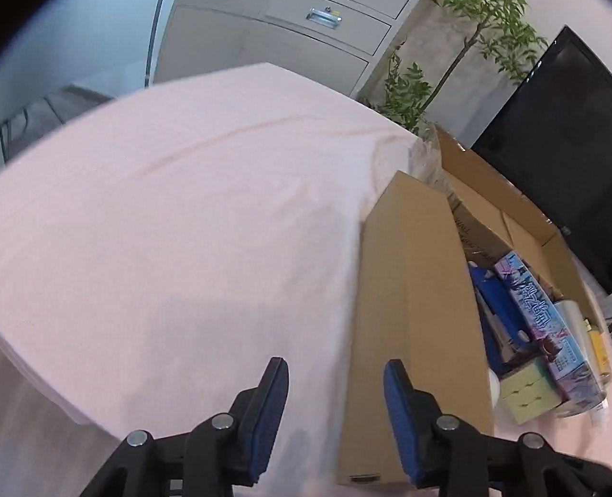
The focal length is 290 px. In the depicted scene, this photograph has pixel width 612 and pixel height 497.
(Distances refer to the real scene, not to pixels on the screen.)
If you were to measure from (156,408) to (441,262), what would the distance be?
223mm

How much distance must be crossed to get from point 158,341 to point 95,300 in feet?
0.193

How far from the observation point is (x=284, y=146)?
0.387m

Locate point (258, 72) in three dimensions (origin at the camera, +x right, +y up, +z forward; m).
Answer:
(-0.116, 0.404, 0.580)

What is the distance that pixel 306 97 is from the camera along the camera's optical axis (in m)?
0.560

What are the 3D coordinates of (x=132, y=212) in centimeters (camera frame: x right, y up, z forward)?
(-15.5, 3.6, 22.7)

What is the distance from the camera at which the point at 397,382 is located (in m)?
0.091

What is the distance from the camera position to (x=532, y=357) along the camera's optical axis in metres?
0.202

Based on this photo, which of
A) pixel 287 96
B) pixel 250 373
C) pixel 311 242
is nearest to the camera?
pixel 250 373

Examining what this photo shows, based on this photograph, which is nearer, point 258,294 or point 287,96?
point 258,294

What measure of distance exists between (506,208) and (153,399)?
72.3cm

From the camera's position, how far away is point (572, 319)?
0.263 meters

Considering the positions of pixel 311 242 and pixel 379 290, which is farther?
pixel 311 242

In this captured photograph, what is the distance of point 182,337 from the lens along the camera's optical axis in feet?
0.581

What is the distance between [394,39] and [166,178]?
31.76 inches

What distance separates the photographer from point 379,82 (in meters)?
0.967

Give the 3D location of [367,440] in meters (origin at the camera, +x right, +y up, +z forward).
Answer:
(0.034, -0.111, 0.140)

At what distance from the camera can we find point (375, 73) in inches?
31.52

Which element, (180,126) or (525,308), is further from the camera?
(180,126)

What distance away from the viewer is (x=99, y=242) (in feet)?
0.643

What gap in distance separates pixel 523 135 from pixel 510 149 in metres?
0.075

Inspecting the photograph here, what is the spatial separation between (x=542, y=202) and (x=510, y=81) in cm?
50.4

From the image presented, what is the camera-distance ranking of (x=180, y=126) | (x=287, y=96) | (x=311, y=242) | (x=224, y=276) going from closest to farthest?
(x=224, y=276) → (x=311, y=242) → (x=180, y=126) → (x=287, y=96)
